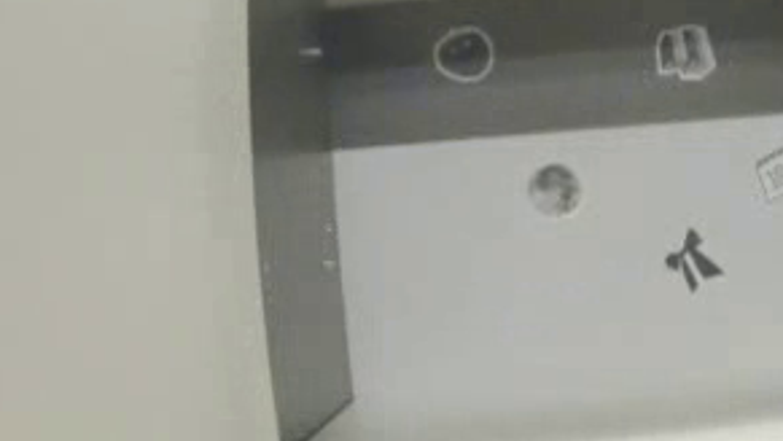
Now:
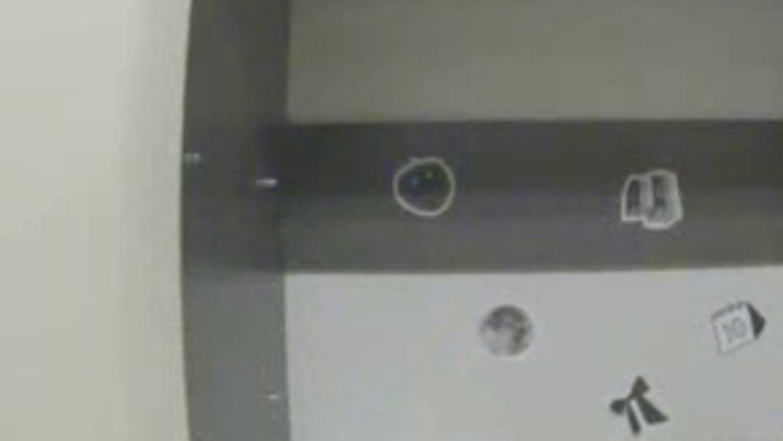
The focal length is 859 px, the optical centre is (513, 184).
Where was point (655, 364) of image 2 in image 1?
[703, 215]
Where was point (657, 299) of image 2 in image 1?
[700, 151]
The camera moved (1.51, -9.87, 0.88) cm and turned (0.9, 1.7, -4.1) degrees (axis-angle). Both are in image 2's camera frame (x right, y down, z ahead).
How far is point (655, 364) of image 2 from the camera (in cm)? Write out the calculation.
Same point in image 1: (703, 215)
Lens distortion: too large to triangulate
Depth ≈ 60.4 cm
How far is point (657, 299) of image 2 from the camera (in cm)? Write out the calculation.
Same point in image 1: (700, 151)
Lens distortion: too large to triangulate
Depth ≈ 60.5 cm
